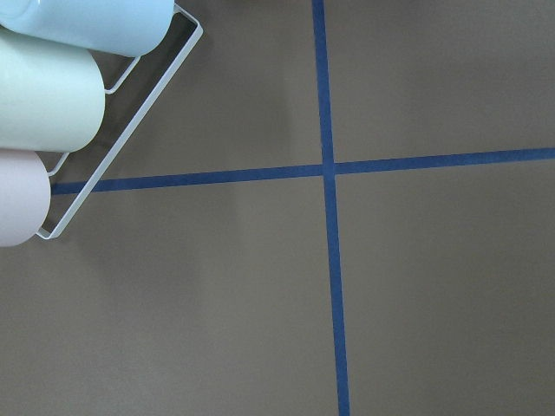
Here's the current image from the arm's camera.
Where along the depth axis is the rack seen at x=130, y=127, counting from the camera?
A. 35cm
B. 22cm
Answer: A
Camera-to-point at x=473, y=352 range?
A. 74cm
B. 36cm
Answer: B
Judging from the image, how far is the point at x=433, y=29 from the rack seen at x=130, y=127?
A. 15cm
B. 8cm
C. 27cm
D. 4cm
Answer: C
